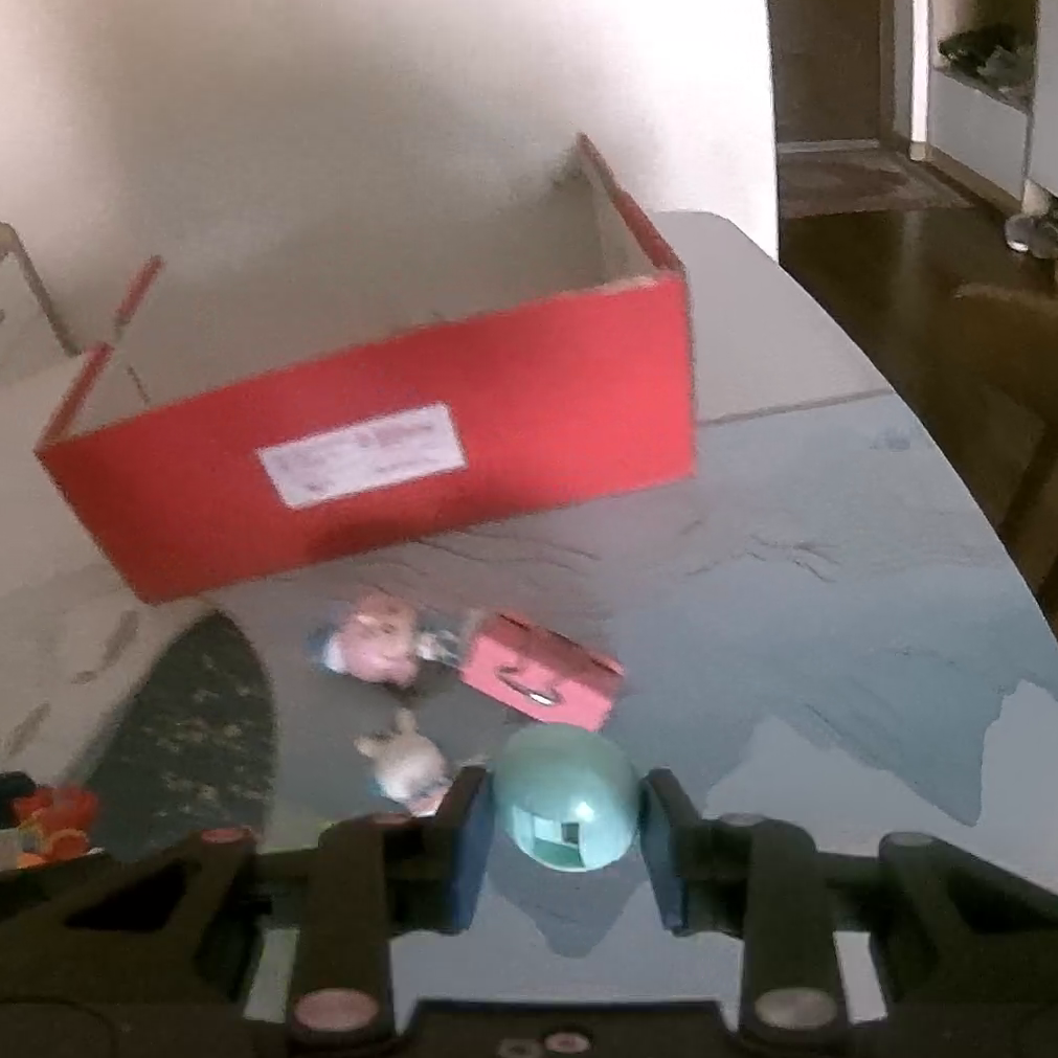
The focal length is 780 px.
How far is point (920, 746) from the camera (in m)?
0.25
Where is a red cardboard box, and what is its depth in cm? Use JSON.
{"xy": [560, 398], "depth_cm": 30.7}
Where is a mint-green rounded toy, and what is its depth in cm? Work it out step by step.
Position in the image: (565, 789)
Endpoints: (565, 724), (565, 871)
Size in pixels = 871 - 724 = 147 px
True size: about 2.6 cm
Depth = focal length * true size / size in pixels = 780 * 2.6 / 147 = 13.8 cm
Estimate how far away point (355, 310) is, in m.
0.47
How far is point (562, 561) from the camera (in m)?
0.34
